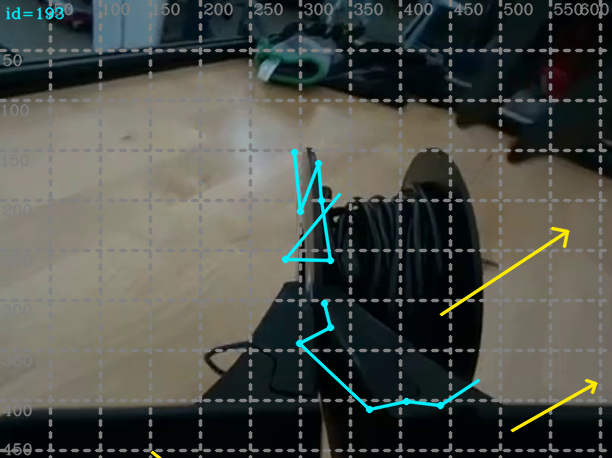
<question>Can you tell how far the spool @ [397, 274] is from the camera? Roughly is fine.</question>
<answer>12cm</answer>
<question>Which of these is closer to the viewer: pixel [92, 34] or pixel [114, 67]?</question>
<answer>Pixel [114, 67]</answer>
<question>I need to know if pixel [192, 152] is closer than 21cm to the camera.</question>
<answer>No</answer>
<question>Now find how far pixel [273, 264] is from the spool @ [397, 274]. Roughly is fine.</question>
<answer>15cm</answer>
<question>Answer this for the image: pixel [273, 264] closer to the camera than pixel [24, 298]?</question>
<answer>No</answer>
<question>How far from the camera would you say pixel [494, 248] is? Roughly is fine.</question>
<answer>35cm</answer>
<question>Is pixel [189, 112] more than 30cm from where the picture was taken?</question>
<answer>Yes</answer>
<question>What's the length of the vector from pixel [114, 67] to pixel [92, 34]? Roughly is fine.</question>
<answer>288cm</answer>
